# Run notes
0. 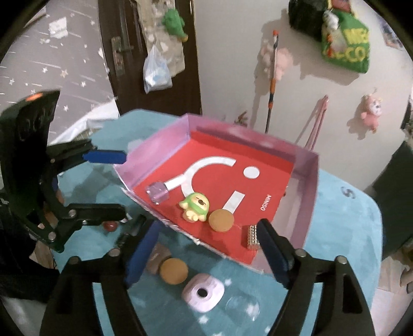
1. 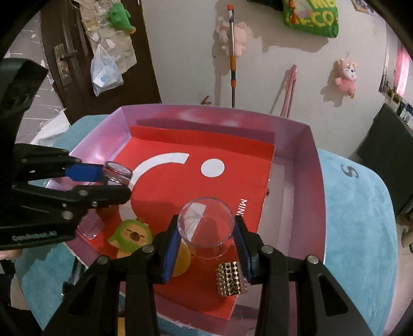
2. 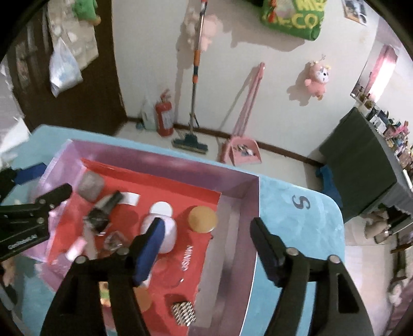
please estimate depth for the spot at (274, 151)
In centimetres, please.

Roughly 130.6 centimeters from the viewpoint.

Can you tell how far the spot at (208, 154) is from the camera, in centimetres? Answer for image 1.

Around 22.9 centimeters.

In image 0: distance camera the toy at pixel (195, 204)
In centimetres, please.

Somewhere near 23.0 centimeters.

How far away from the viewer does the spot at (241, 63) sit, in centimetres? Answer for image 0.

Looks like 93.9 centimeters.

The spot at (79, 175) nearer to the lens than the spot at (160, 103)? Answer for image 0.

yes

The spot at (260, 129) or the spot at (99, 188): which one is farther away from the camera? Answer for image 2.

The spot at (260, 129) lies farther out.

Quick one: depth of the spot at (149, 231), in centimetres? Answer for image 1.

I'd estimate 14.7 centimeters.

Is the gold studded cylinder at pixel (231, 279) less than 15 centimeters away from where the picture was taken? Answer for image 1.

yes

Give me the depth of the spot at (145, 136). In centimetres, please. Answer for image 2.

126.8 centimeters.

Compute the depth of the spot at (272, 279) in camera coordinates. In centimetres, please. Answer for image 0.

Somewhere near 17.5 centimeters.

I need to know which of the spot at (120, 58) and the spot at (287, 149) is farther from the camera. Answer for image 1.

The spot at (120, 58) lies farther out.

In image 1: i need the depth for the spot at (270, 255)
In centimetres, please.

Estimated at 7.0 centimeters.

